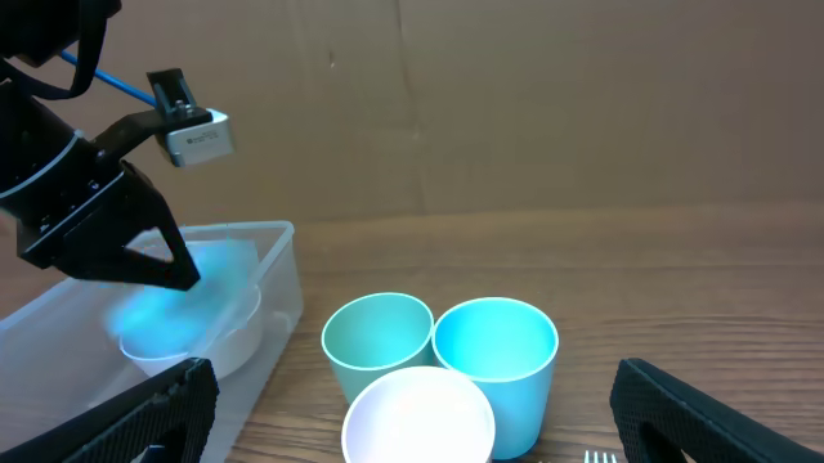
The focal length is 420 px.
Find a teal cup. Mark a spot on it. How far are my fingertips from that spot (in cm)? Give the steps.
Where the fingertips would meet: at (407, 383), depth ~ 9.5 cm
Teal cup: at (496, 341), depth ~ 29.6 cm
Forward = object depth - fingertip depth = 29.6 - 9.5 = 20.1 cm
Right of the fingertips ~ 6.3 cm
Down from the fingertips ~ 4.4 cm
Distance = sqrt(forward**2 + right**2 + down**2) = sqrt(20.1**2 + 6.3**2 + 4.4**2) = 21.5 cm
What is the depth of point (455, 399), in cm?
22.4
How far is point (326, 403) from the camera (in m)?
0.335
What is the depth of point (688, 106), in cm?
51.0
